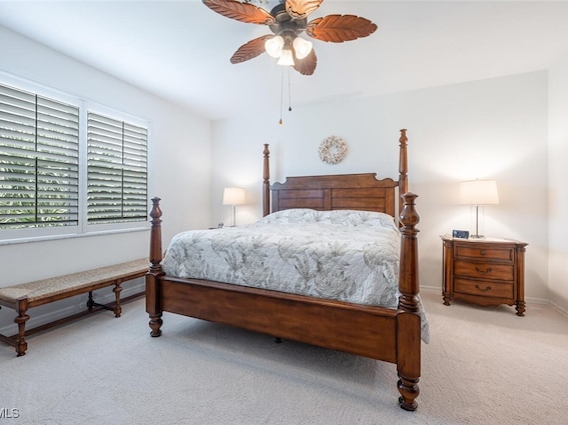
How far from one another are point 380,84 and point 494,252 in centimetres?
228

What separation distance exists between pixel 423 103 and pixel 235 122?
2.80m

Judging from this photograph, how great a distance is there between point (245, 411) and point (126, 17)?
9.52 ft

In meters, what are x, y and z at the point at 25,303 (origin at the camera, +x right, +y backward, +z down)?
(-1.91, -1.93, 0.67)

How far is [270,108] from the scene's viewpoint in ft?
14.0

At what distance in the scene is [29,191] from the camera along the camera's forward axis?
7.67ft

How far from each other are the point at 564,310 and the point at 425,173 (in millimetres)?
1924

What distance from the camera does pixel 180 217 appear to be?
13.7 feet

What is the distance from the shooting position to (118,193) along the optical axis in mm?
3197

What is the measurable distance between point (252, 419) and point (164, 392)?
0.57 metres

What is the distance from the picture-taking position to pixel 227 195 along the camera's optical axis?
4217 mm

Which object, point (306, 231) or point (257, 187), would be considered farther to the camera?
point (257, 187)

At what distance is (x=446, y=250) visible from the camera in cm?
314

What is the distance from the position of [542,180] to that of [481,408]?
2.82 meters

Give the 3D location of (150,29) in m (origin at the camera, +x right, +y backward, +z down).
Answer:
(-1.14, -2.28, -1.56)

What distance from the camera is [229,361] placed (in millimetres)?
1937

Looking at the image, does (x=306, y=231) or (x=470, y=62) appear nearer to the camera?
(x=306, y=231)

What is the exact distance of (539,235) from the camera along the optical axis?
10.6 feet

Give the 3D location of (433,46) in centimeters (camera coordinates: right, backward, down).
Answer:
(138, -264, -155)

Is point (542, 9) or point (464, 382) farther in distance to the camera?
point (542, 9)

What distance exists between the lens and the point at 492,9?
2167 mm

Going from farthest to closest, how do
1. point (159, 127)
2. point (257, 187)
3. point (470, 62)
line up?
point (257, 187), point (159, 127), point (470, 62)

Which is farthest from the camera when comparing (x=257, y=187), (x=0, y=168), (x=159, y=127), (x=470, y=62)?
(x=257, y=187)
